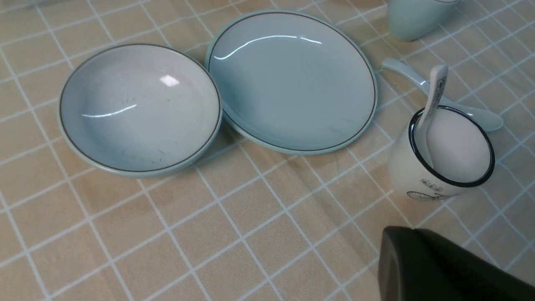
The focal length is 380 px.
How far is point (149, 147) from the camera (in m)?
0.338
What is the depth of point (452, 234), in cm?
36.1
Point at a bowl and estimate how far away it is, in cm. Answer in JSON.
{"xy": [140, 114], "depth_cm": 35.2}
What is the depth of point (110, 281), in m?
0.285
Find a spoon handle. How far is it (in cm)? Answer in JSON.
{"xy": [487, 119], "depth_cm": 44.1}
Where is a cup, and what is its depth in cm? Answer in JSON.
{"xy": [461, 151], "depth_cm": 34.0}
